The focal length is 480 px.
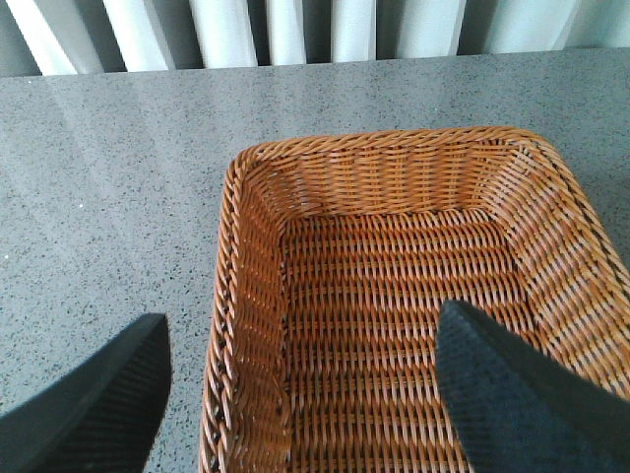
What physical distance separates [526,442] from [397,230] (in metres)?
0.310

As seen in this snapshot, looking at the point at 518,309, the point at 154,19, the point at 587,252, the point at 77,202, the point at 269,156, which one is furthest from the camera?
the point at 154,19

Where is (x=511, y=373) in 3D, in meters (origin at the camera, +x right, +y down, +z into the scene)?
(0.032, 0.026, 0.080)

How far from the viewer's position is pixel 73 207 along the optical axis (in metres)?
0.422

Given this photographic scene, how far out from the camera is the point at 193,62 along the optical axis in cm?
57.9

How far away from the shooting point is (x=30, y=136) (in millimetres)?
484

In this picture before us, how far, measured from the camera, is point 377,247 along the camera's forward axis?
0.373 meters

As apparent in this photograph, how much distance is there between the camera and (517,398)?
78mm

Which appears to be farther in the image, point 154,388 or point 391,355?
point 391,355

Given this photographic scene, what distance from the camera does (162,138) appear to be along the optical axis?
479 mm

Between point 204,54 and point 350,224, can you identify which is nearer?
point 350,224

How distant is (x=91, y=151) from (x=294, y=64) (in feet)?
0.793

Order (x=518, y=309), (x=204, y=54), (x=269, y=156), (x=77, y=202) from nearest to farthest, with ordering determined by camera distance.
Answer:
(x=518, y=309)
(x=269, y=156)
(x=77, y=202)
(x=204, y=54)

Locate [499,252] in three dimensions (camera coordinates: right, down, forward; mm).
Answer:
(138, 28, 363)

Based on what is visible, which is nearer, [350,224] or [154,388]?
[154,388]

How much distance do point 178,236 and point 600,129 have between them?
0.408 metres

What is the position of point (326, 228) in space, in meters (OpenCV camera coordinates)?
(0.009, 0.011, 0.388)

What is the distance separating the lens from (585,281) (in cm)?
30.1

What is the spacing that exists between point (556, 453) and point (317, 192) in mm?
325

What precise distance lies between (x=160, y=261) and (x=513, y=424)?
340 mm

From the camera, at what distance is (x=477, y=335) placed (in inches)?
3.59

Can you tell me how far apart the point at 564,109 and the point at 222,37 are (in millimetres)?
367

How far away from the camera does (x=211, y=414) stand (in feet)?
0.801
